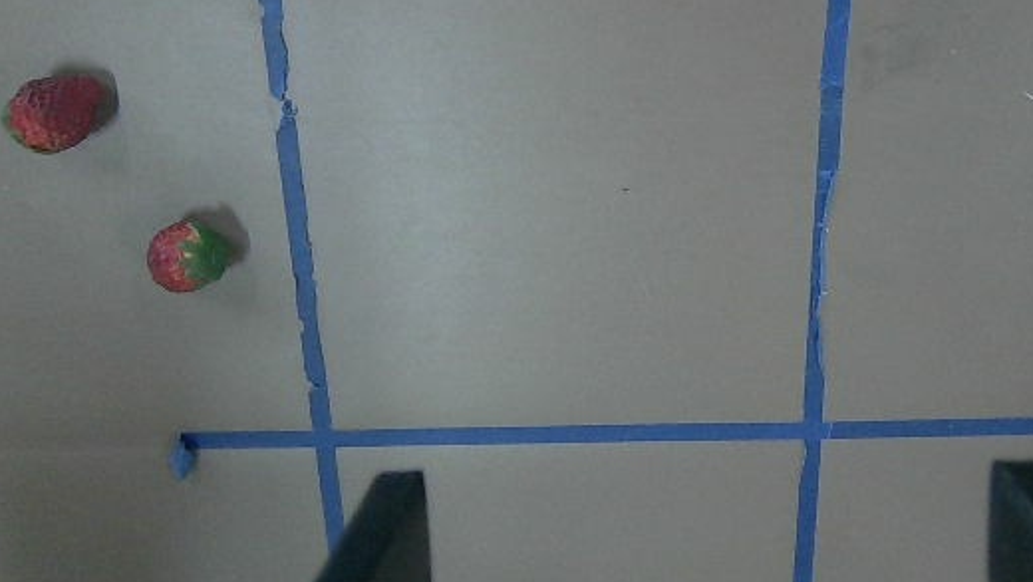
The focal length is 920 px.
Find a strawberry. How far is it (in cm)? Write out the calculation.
Location: (189, 253)
Edges: (173, 224), (203, 285)
Apparent size = sqrt((203 - 173)**2 + (285 - 224)**2) = 68 px
Real size ~ 3.0 cm
Distance from the camera = focal length * real size / apparent size = 920 * 3.0 / 68 = 40.6 cm
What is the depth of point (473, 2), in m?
0.392
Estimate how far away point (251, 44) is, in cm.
39.7
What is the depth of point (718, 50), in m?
0.400
